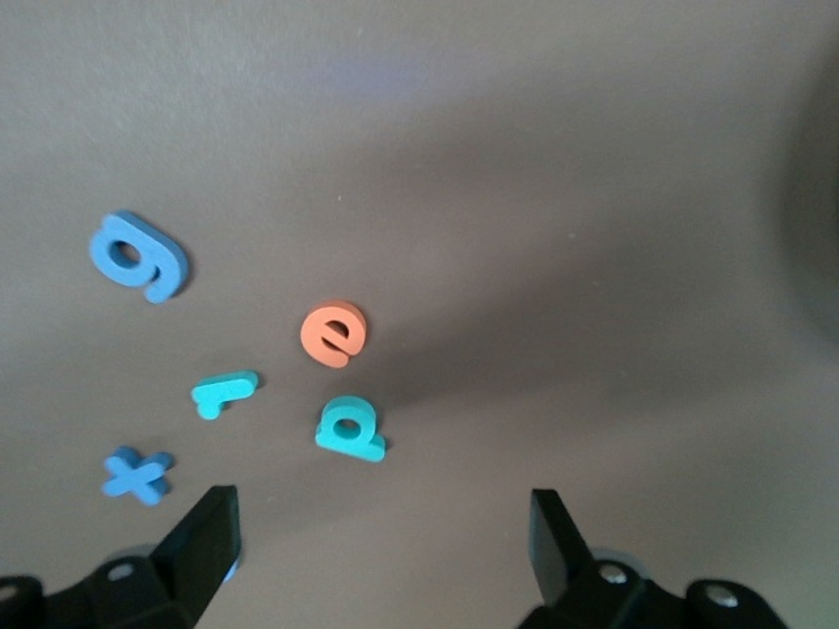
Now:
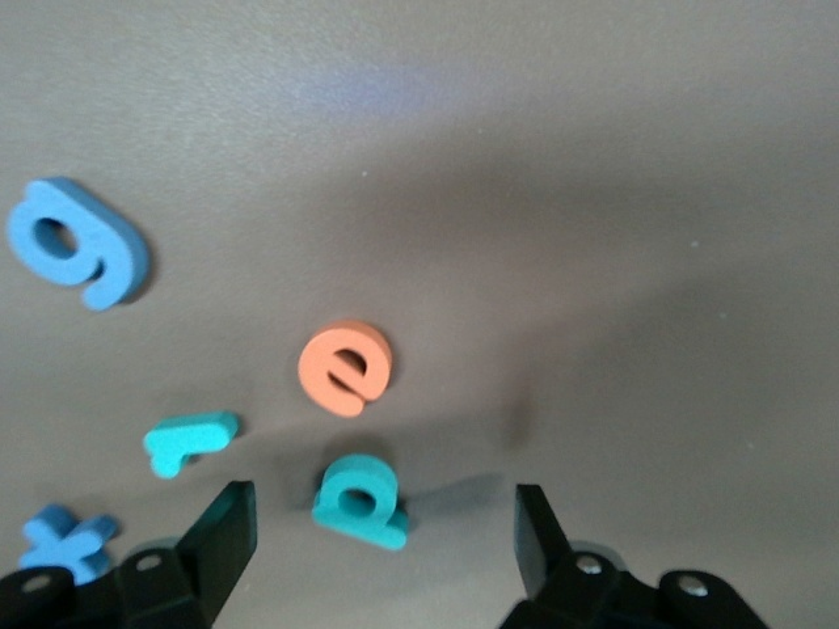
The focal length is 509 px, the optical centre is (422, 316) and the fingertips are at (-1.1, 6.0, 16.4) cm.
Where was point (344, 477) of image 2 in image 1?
[337, 411]
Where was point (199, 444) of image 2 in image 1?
[232, 394]
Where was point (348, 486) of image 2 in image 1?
[340, 418]
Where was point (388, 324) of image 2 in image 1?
[363, 300]
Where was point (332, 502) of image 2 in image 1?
[329, 429]
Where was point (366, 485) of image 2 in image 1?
[353, 416]
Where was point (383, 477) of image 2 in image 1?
[365, 410]
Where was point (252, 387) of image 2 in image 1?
[268, 350]
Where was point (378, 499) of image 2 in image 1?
[362, 426]
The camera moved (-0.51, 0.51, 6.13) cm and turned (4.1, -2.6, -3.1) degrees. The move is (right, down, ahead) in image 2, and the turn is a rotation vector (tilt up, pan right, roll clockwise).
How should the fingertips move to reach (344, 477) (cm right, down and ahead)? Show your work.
Match in image 1: (337, 411)
Lens distortion: small
Corrected for the turn = (337, 411) rotated by (-4.1, 2.6, 3.1) degrees = (353, 444)
Parallax in y = 444 - 477 = -33 px
Pixels from centre = 444 - 316 = 128 px
Depth = (focal length · move down - pixels from centre · move ahead) / parallax = (509 · 0.51 - 128 · 6.13) / (-33) = (259.59 - 784.64) / (-33) = -525.05 / (-33) = 15.9 cm
Right of the camera = (x - centre x) · depth / focal length = (344 - 422) · 15.9 / 509 = -2.4 cm
Down from the camera = (y - centre y) · depth / focal length = (477 - 316) · 15.9 / 509 = 5.0 cm
Offset = (right, down, depth) - fingertips = (-2.4, 5.0, 15.9) - (-1.1, 6.0, 16.4) = (-1.3, -1.0, -0.5) cm
Would closing now pinch that exact spot? yes
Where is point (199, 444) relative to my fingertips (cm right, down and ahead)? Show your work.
Match in image 1: (232, 394)
Lens distortion: small
Corrected for the turn = (232, 394) rotated by (-4.1, 2.6, 3.1) degrees = (251, 420)
Parallax in x = 251 - 199 = 52 px
Pixels from centre = 251 - 422 = -171 px
Depth = (focal length · move right - pixels from centre · move ahead) / parallax = (509 · (-0.51) - (-171) · 6.13) / 52 = (-259.59 - (-1048.23)) / 52 = 788.64 / 52 = 15.2 cm
Right of the camera = (x - centre x) · depth / focal length = (199 - 422) · 15.2 / 509 = -6.7 cm
Down from the camera = (y - centre y) · depth / focal length = (444 - 316) · 15.2 / 509 = 3.8 cm
Offset = (right, down, depth) - fingertips = (-6.7, 3.8, 15.2) - (-1.1, 6.0, 16.4) = (-5.6, -2.2, -1.2) cm
Would closing now pinch that exact spot? no
